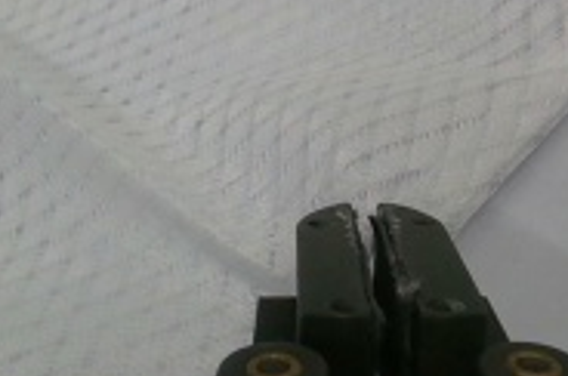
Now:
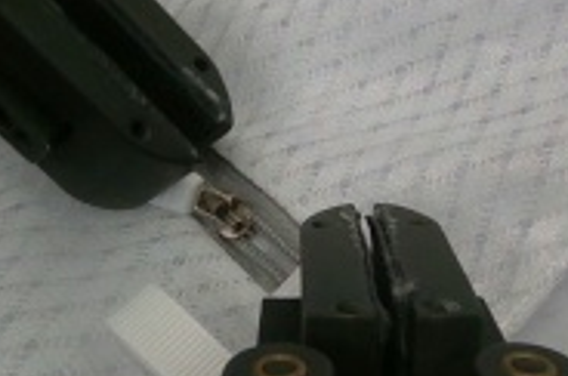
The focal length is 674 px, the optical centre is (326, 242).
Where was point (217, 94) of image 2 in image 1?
moved
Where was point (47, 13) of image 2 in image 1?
moved
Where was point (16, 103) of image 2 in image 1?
moved
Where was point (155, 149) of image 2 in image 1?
moved
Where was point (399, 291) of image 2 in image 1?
on the gripper
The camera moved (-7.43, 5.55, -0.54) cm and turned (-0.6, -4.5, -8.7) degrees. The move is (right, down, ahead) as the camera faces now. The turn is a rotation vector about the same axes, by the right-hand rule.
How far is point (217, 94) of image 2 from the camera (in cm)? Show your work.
In image 1: it moved, so can't triangulate
Depth ≈ 11.8 cm
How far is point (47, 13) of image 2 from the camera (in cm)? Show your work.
In image 1: it moved, so can't triangulate
Depth ≈ 10.0 cm
